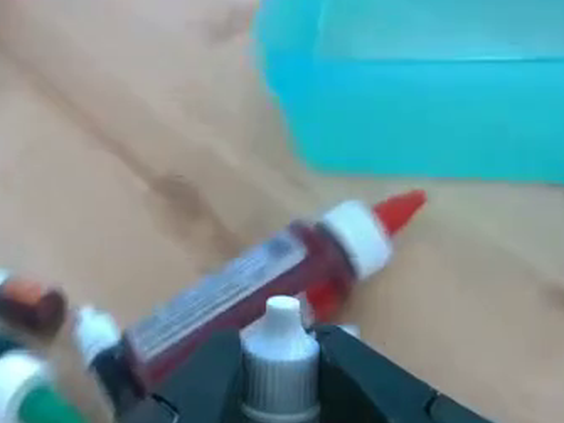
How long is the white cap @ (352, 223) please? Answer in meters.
0.027 m end to end.

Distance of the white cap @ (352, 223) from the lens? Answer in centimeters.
About 19.2 cm.

